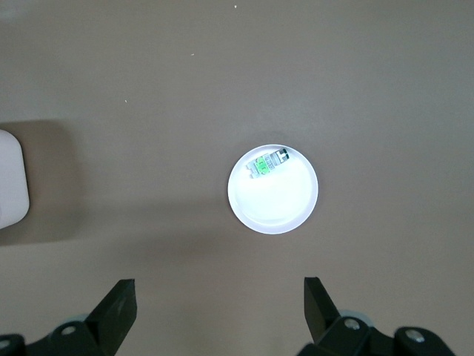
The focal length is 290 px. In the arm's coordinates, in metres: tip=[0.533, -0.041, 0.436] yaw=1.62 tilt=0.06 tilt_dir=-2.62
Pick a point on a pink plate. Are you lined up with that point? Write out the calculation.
Pink plate: pixel (274, 196)
Going straight down, the gripper lands at: (236, 193)
Gap right in the picture ≈ 0.079 m
Gap up in the picture ≈ -0.006 m
Picture right, in the arm's axes = (cos(yaw), sin(yaw)) = (cos(1.62), sin(1.62)) = (-0.049, 0.999)
Picture up, in the arm's axes = (-sin(yaw), cos(yaw)) = (-0.999, -0.049)
Move = gap right × picture right + gap up × picture up = 0.079 × (-0.049, 0.999) + (-0.006) × (-0.999, -0.049) = (0.002, 0.079) m
Goal = tip + move = (0.533, -0.041) + (0.002, 0.079) = (0.535, 0.038) m
Distance to move = √(0.002² + 0.079²) = 0.079 m
Lined up (within 0.02 m)? 0.079 ≥ 0.02, so no
